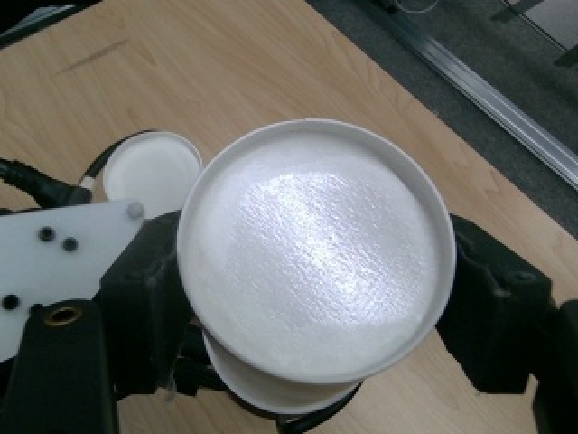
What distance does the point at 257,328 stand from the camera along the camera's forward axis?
7.4 centimetres

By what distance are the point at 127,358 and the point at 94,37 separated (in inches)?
18.91

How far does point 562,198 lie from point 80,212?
1268 mm

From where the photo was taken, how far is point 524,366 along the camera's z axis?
2.92 inches

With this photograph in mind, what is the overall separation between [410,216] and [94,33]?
1.601ft

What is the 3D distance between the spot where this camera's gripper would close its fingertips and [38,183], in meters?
0.098

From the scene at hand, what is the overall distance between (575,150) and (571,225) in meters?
0.247

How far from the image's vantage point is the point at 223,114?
1.333 feet

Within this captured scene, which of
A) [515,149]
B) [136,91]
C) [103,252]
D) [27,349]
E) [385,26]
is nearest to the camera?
[27,349]

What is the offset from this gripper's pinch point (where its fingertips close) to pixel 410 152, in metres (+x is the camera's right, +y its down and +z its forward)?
(0.116, -0.070, 0.283)

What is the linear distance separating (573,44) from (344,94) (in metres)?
1.338

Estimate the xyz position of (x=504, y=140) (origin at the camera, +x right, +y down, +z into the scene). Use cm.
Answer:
(62.6, -22.3, 116.1)

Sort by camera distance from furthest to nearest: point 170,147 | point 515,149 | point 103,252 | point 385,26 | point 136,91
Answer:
point 385,26 → point 515,149 → point 136,91 → point 170,147 → point 103,252

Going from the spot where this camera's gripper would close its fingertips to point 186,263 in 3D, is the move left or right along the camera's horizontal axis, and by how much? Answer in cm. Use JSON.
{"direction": "left", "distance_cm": 2.5}

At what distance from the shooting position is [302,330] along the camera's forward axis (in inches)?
2.94

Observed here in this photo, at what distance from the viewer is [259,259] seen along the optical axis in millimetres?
79

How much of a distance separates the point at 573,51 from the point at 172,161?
61.49 inches

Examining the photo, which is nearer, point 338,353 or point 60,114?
point 338,353

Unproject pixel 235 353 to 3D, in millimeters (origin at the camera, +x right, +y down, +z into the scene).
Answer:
(-10, 25, 72)

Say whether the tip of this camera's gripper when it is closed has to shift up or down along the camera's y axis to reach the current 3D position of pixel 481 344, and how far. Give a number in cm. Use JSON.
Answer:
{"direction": "down", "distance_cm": 1.8}

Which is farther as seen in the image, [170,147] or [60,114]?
[60,114]

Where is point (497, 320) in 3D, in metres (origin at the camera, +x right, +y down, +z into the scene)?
(0.037, 0.019, 0.071)

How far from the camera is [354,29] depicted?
1.304 metres

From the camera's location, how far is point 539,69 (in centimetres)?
127.3

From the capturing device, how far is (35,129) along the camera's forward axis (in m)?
0.390

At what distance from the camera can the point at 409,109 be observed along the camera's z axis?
1.367 ft

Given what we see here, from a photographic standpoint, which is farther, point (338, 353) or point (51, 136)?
point (51, 136)
